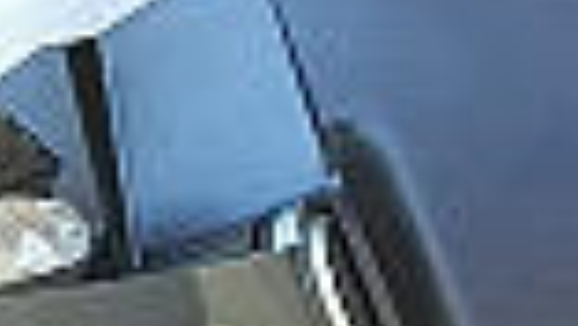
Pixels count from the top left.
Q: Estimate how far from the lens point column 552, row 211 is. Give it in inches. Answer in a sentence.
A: Point column 552, row 211 sits 15.7 in from the camera.
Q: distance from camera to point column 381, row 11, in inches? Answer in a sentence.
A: Point column 381, row 11 has a depth from the camera of 18.1 in.
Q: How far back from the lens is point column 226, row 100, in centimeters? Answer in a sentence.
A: Point column 226, row 100 sits 53.3 cm from the camera.
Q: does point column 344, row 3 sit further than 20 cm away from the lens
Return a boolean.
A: true
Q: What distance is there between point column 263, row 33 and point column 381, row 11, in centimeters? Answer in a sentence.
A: Point column 263, row 33 and point column 381, row 11 are 10.0 cm apart.
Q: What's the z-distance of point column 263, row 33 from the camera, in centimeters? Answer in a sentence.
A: From the viewpoint of this photo, point column 263, row 33 is 52.0 cm away.
